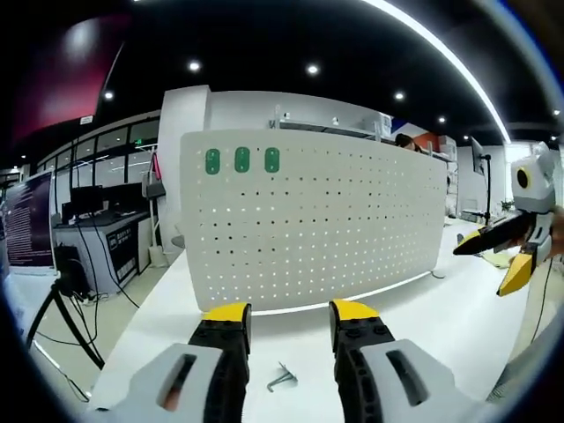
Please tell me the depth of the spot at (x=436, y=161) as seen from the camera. 403 mm.
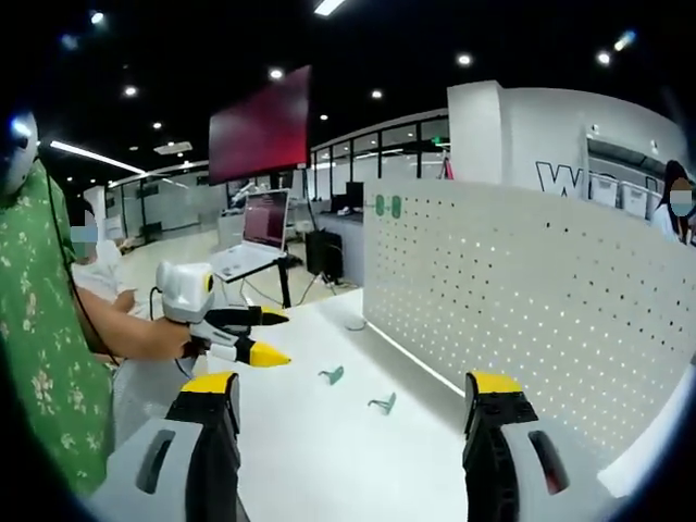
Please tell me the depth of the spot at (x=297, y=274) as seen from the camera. 3090 mm.
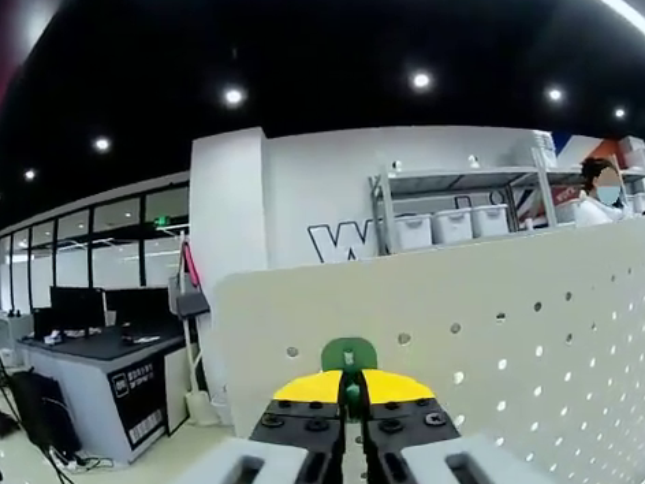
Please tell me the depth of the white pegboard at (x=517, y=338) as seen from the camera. 117 mm.
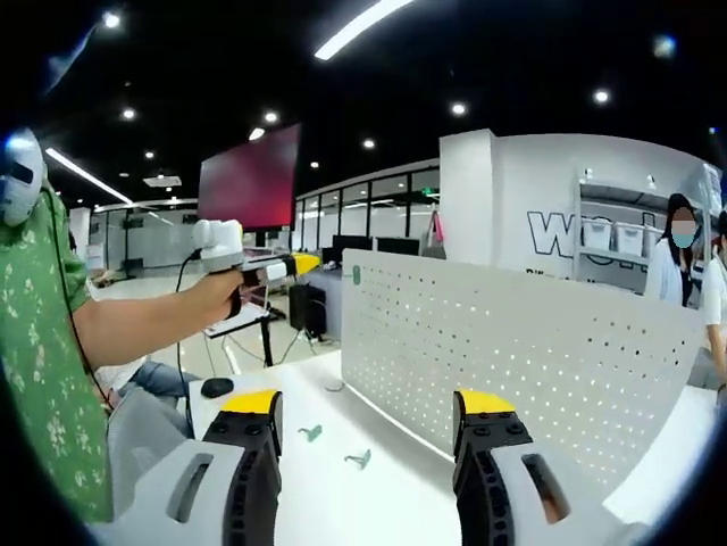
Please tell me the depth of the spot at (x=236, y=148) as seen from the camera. 733 mm.
